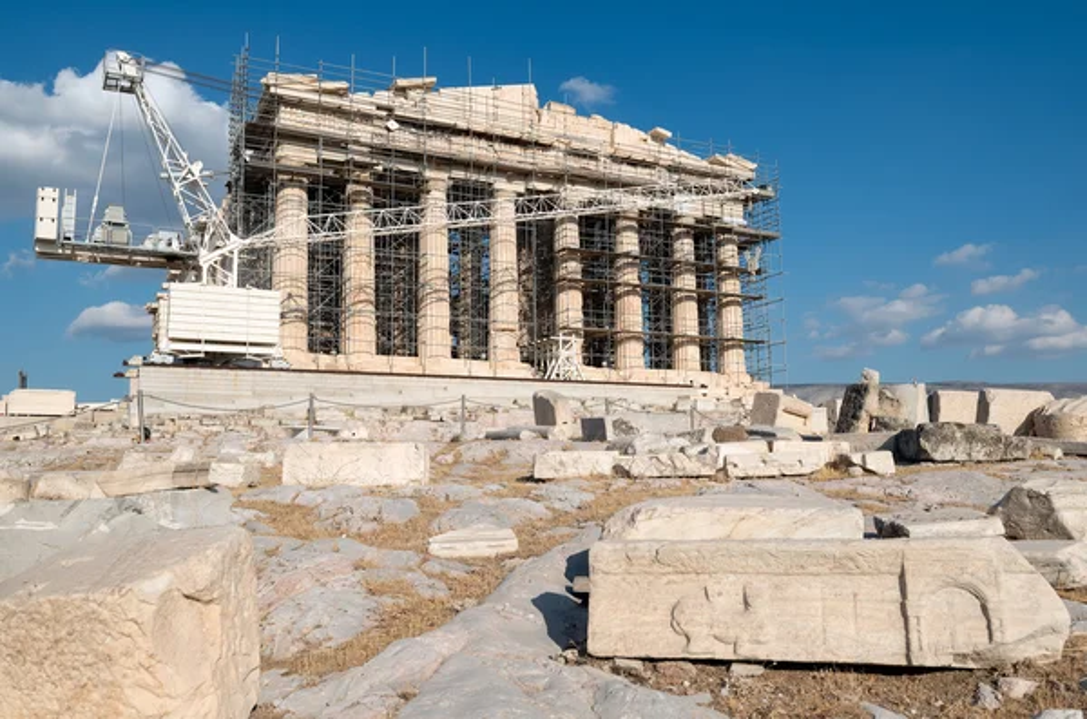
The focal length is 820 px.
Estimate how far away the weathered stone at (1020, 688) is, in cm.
357.2
